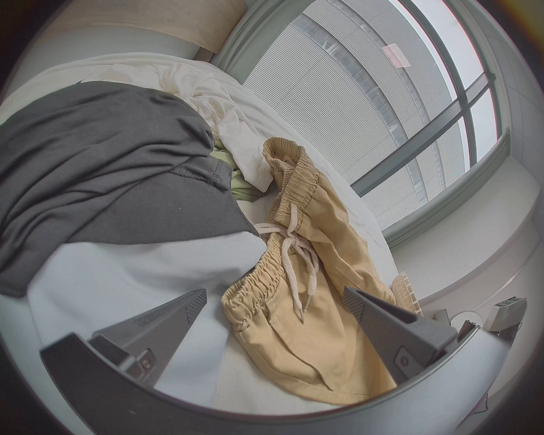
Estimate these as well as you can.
3D distance between point (x=334, y=182) and point (x=340, y=105): 29.5 in
farther item, point (x=296, y=269) vs point (x=174, y=254): point (x=296, y=269)
lens-to-point (x=340, y=105) distance: 34.5 in
point (x=347, y=282) vs point (x=379, y=146) farther: point (x=379, y=146)
estimated 3D distance, point (x=174, y=254) to point (x=296, y=269): 4.5 in
